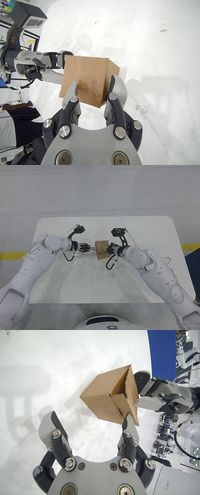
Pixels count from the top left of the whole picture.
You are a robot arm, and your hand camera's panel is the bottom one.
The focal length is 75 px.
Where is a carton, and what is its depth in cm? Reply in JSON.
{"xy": [103, 398], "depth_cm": 11.9}
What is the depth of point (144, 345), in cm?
36.2
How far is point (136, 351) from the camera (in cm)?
30.6
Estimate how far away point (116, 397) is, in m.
0.104
